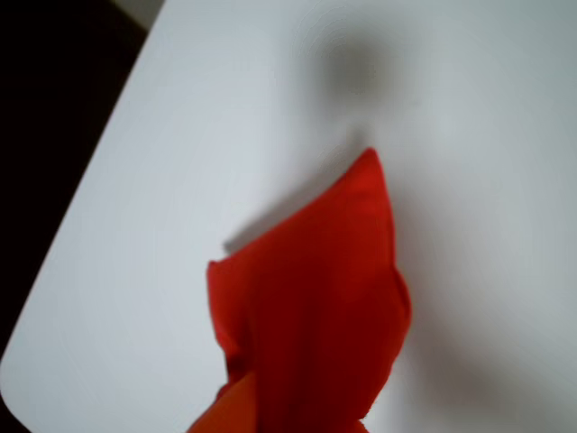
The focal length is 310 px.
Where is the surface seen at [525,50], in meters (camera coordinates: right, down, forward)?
(0.137, -0.098, 0.178)

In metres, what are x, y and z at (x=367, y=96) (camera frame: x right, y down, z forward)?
(0.047, -0.074, 0.184)

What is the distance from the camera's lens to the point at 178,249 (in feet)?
0.632

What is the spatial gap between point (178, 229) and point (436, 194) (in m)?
0.157

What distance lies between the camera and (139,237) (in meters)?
0.192

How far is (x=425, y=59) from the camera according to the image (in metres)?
0.182

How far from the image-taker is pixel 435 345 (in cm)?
19.0

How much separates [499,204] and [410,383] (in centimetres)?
12.0

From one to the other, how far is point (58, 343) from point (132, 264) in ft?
0.256

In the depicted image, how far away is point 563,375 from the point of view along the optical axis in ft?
0.589

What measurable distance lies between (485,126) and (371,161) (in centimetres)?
6.8

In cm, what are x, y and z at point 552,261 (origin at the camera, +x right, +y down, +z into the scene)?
(15.3, 2.3, 18.0)

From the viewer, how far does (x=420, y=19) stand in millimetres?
181

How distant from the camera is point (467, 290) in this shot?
185 millimetres

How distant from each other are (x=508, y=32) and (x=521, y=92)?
0.117ft

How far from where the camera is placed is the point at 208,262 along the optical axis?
0.620ft

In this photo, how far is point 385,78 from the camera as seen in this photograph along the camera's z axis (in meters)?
0.183

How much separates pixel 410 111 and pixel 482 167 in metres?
0.053
